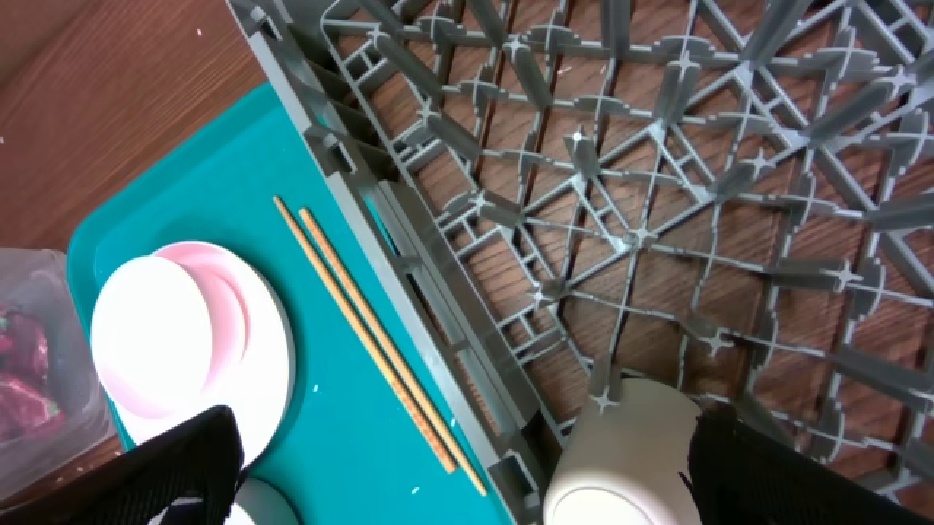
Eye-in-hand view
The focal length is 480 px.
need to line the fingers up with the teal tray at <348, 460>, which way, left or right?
left
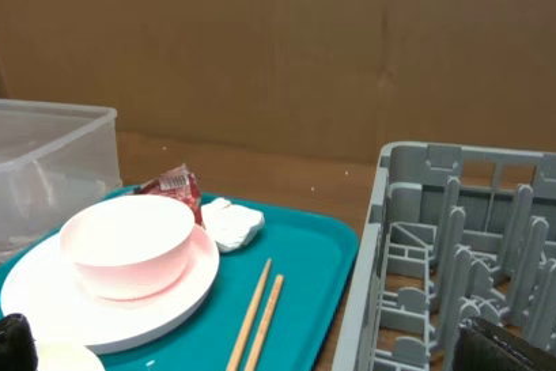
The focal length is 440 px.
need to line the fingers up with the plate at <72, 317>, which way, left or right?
left
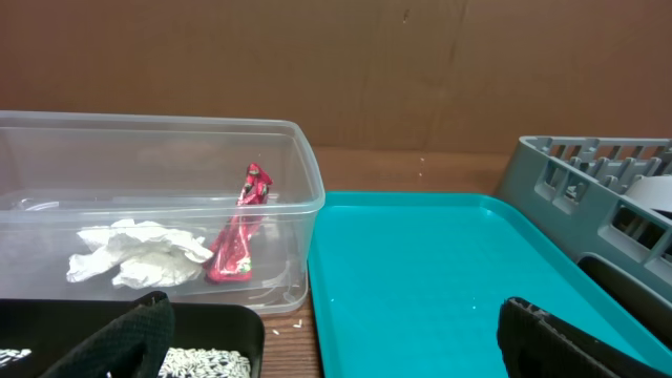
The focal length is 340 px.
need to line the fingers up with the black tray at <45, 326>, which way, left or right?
left
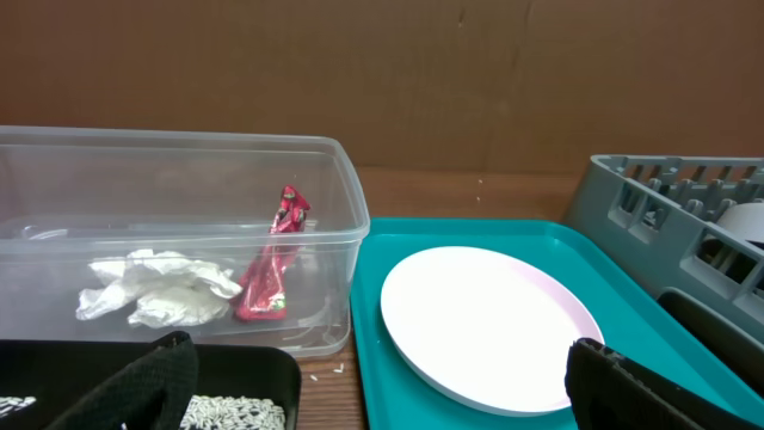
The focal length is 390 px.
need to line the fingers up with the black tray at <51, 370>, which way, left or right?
left
